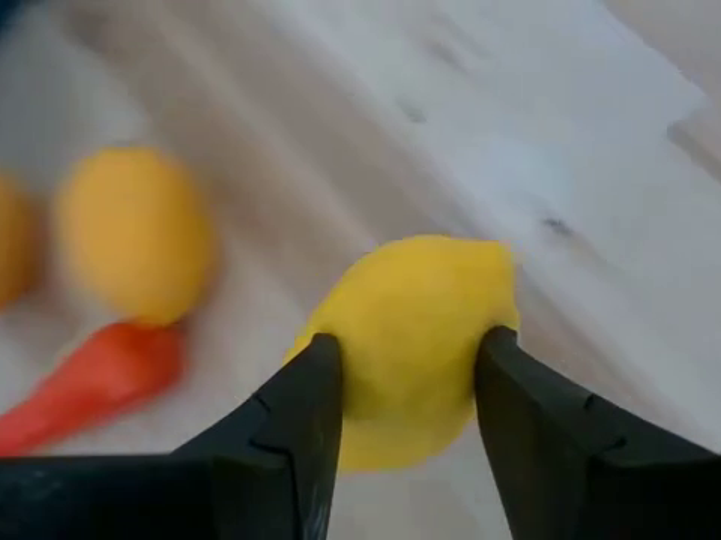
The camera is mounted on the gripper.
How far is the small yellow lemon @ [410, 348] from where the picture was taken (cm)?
~9.6 cm
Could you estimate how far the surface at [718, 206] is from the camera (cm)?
~18.0 cm
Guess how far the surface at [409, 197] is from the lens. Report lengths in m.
~0.209 m
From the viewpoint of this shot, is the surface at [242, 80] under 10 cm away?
no
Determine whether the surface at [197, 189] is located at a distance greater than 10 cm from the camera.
yes
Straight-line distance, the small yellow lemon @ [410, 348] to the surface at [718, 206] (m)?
~0.154 m
